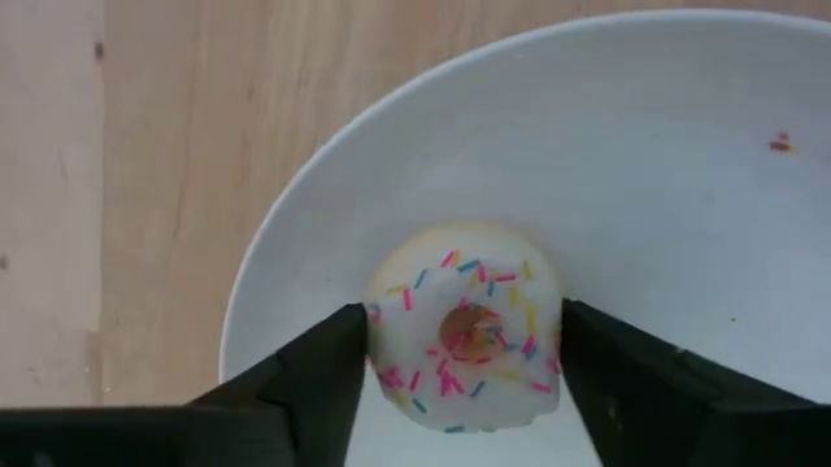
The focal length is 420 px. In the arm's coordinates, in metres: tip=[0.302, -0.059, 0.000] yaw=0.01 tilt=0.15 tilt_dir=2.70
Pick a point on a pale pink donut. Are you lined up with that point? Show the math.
Pale pink donut: at (464, 328)
Where the gripper would land: (457, 310)
Error right in the picture ≈ 0.003 m
Error up in the picture ≈ 0.004 m
Picture right, in the arm's axes = (cos(yaw), sin(yaw)) = (cos(0.01), sin(0.01)) = (1.000, 0.010)
Picture up, in the arm's axes = (-sin(yaw), cos(yaw)) = (-0.010, 1.000)
Move = error right × picture right + error up × picture up = 0.003 × (1.000, 0.010) + 0.004 × (-0.010, 1.000) = (0.003, 0.004) m
Target = tip + move = (0.302, -0.059) + (0.003, 0.004) = (0.305, -0.055) m
Length of the move = √(0.003² + 0.004²) = 0.005 m
Lined up (within 0.02 m)? 0.005 < 0.02, so yes
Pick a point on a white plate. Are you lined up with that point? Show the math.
White plate: at (675, 155)
Where the gripper would land: (457, 310)
Error right in the picture ≈ 0.045 m
Error up in the picture ≈ 0.041 m
Picture right, in the arm's axes = (cos(yaw), sin(yaw)) = (cos(0.01), sin(0.01)) = (1.000, 0.010)
Picture up, in the arm's axes = (-sin(yaw), cos(yaw)) = (-0.010, 1.000)
Move = error right × picture right + error up × picture up = 0.045 × (1.000, 0.010) + 0.041 × (-0.010, 1.000) = (0.045, 0.041) m
Target = tip + move = (0.302, -0.059) + (0.045, 0.041) = (0.347, -0.018) m
Length of the move = √(0.045² + 0.041²) = 0.061 m
Lined up (within 0.02 m)? 0.061 ≥ 0.02, so no
